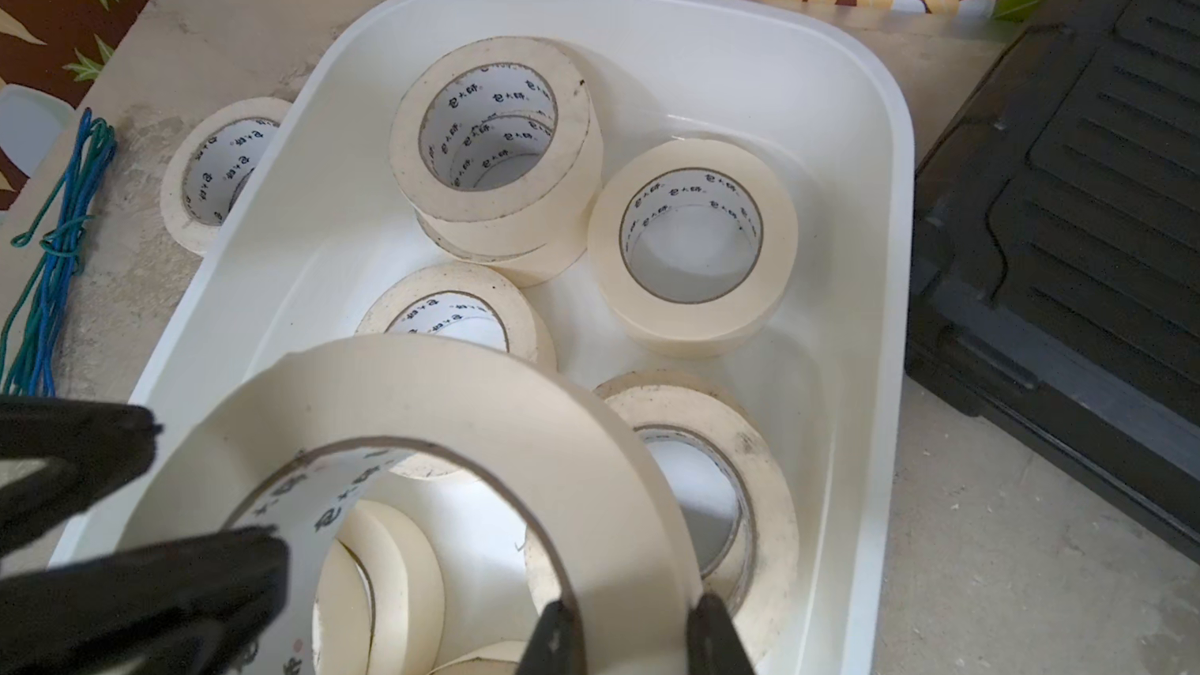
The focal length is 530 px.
**Question:** Turning the picture a quarter turn counterclockwise, is the art tape seen at (278, 462) then below or above the tape roll seen at (694, 216)? Answer in JSON.
**Answer:** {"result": "below"}

**Question:** To make the art tape seen at (278, 462) as far from the camera as the tape roll seen at (694, 216), which way would the art tape seen at (278, 462) need to move, toward the camera or away from the camera? Answer in JSON.
**Answer:** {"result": "away from the camera"}

**Question:** Which has fewer pixel columns between it and the image's left edge: the art tape seen at (278, 462) or the tape roll seen at (694, 216)? Answer in JSON.
**Answer:** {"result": "the art tape"}

**Question:** Scrolling through this picture from its lower end, which of the art tape seen at (278, 462) or the tape roll seen at (694, 216) do you come across first? Answer in JSON.
**Answer:** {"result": "the art tape"}

